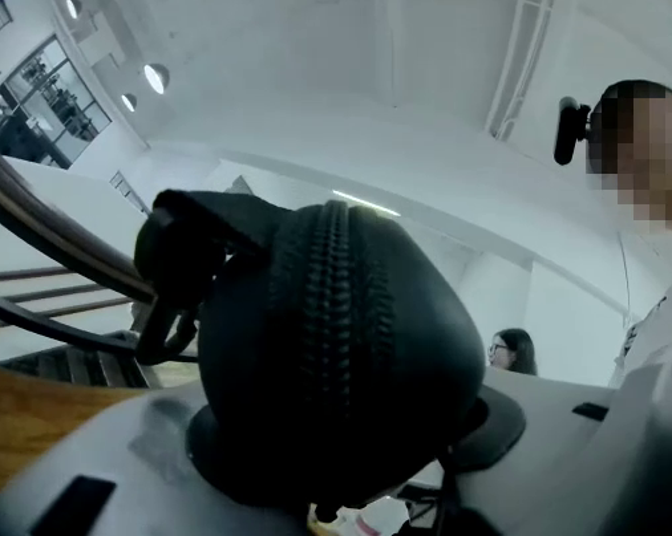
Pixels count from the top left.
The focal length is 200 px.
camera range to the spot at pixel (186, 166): 9.0 feet
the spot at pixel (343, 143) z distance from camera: 5.4 feet
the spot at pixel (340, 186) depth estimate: 5.2 feet
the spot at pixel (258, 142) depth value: 6.5 feet
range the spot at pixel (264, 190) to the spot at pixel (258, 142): 5.1 feet
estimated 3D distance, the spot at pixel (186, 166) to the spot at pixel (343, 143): 9.4 feet
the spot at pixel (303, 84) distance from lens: 7.1 feet
